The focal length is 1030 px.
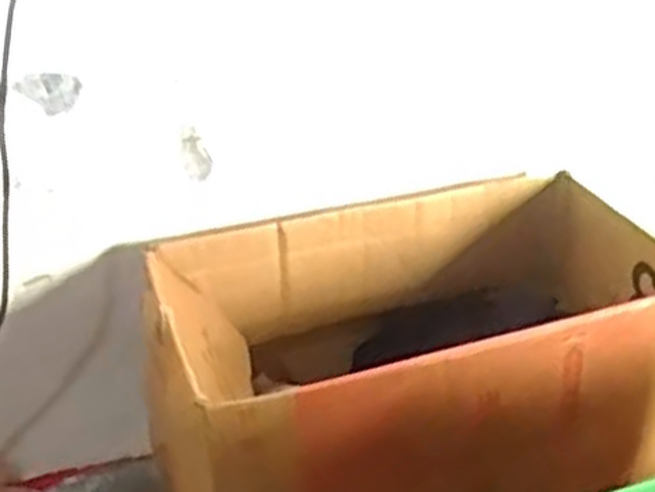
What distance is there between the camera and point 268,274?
110.7 centimetres

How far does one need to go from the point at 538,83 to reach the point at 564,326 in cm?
47.5

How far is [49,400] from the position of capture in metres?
1.165

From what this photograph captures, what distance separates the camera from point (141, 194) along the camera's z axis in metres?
1.094

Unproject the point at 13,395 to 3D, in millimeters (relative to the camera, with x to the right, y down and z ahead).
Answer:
(-349, 167, 1139)

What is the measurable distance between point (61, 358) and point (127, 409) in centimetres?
10.9

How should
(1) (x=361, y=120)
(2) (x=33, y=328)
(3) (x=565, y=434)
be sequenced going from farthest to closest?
(1) (x=361, y=120), (2) (x=33, y=328), (3) (x=565, y=434)

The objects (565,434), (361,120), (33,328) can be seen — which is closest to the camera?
(565,434)

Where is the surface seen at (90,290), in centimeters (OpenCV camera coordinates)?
(-25.5, 4.9, 110.8)

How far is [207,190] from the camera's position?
3.667ft

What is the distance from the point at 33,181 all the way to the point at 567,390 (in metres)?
0.549

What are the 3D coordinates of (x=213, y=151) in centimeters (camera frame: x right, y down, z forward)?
(-11.9, -9.8, 107.5)

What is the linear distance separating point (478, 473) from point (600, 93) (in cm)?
59.1

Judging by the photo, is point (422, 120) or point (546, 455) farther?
point (422, 120)

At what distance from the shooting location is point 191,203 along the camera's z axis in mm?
1121

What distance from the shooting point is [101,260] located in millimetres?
1084

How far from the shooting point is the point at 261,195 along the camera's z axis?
3.848 feet

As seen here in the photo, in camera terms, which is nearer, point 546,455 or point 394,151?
point 546,455

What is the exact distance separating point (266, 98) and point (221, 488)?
452mm

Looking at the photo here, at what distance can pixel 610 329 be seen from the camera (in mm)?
950

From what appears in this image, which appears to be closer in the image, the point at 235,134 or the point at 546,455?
the point at 546,455

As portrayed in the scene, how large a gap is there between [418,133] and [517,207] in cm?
17.1

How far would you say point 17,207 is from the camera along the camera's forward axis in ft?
3.350
